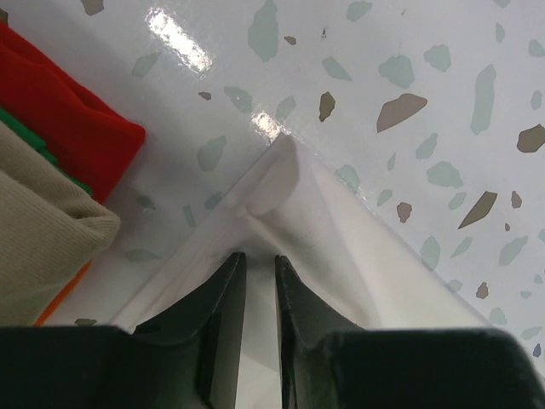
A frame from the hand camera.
- the folded tan t-shirt near <43, 230> depth value: 6.9 centimetres
- the folded red t-shirt near <68, 119> depth value: 10.3 centimetres
- the surface at <236, 169> depth value: 14.6 centimetres
- the surface at <355, 81> depth value: 14.6 centimetres
- the surface at <381, 59> depth value: 14.6 centimetres
- the surface at <164, 196> depth value: 14.4 centimetres
